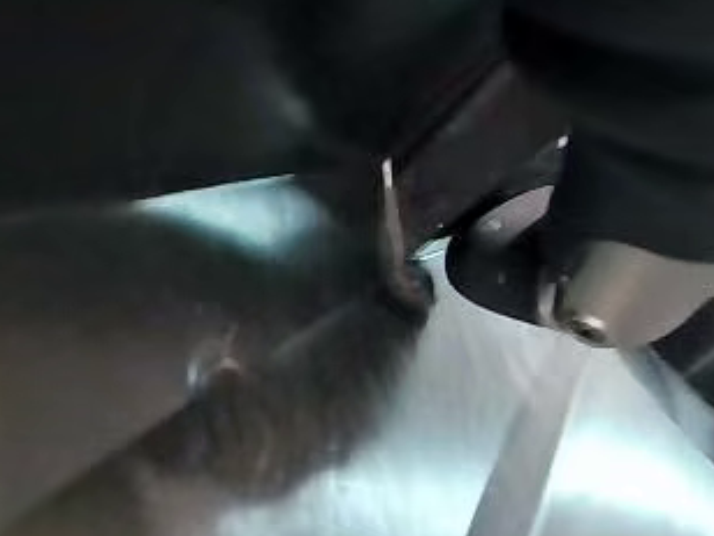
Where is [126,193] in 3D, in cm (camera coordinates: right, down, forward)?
(-3.3, -1.1, 9.7)

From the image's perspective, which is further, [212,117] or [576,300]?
[576,300]

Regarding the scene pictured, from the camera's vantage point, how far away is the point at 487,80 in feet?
0.30

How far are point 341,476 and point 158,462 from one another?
33mm

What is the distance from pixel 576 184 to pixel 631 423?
100 millimetres

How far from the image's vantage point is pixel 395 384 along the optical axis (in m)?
0.13

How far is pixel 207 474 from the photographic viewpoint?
86 millimetres

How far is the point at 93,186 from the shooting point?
0.296 feet

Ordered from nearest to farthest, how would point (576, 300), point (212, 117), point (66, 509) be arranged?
1. point (66, 509)
2. point (212, 117)
3. point (576, 300)

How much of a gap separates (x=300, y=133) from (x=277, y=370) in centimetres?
3.8

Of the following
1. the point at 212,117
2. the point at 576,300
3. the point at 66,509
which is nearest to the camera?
the point at 66,509

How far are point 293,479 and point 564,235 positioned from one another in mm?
59

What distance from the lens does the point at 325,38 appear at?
95 mm

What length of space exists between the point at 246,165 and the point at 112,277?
32 millimetres

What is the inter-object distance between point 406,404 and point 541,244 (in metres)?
0.04

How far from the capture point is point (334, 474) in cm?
10.5

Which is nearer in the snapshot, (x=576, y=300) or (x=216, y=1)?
(x=216, y=1)

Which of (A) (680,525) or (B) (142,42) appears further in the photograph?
(A) (680,525)

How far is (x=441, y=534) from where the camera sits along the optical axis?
4.53 inches

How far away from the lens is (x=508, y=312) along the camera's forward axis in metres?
0.14

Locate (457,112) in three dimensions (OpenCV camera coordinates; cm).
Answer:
(1.3, -2.0, 9.5)

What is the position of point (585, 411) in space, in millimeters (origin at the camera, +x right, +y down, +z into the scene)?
(52, 33, 169)

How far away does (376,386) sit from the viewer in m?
0.12
